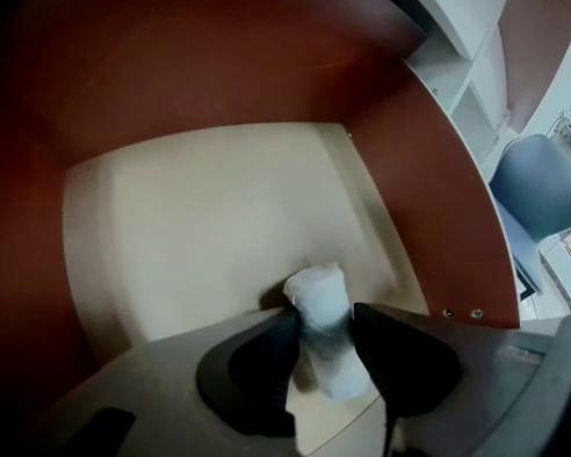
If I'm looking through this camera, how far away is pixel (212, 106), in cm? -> 11.3 cm
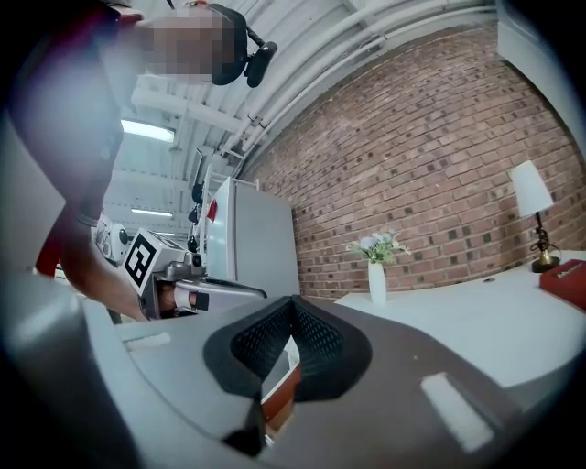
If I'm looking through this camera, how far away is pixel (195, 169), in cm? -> 201.9 cm
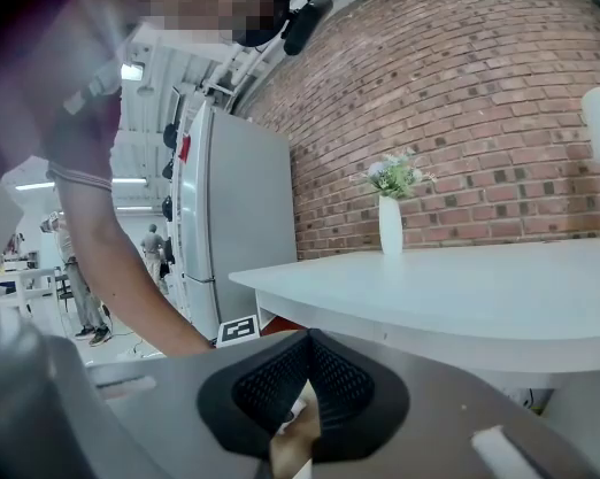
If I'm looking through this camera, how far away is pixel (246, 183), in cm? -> 83.8 cm
